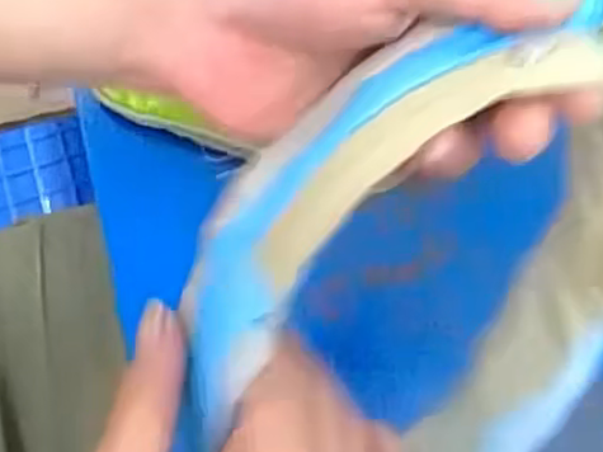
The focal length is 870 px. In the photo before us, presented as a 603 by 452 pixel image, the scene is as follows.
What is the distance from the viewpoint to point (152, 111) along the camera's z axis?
475 millimetres

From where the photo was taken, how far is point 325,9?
25.8 cm

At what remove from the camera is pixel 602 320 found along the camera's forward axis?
327 millimetres

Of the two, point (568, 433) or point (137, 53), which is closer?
point (137, 53)

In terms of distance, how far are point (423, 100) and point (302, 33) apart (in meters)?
0.043

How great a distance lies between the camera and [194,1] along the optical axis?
267mm

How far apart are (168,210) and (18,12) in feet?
0.673

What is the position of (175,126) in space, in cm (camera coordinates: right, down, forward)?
(-6.9, -5.5, 48.0)

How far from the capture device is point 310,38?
267 millimetres

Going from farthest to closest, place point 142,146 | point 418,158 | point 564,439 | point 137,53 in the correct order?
point 142,146
point 564,439
point 137,53
point 418,158

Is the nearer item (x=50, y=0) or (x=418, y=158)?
(x=418, y=158)

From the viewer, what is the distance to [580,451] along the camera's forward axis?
424 mm

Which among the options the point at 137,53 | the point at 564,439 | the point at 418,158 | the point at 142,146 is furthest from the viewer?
the point at 142,146

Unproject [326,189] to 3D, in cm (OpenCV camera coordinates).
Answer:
(0.8, -1.1, 26.4)

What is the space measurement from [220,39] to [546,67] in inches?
3.91

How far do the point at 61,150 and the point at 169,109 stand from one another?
0.410m

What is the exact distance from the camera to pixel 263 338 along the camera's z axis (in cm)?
26.6

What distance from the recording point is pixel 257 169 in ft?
0.945

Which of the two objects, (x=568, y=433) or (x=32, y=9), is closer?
(x=32, y=9)

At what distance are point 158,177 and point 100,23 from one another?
0.677 ft

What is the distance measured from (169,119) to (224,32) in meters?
0.212

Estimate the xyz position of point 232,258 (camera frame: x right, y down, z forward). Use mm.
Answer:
(-22, 10, 283)

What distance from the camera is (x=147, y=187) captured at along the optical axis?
1.580ft
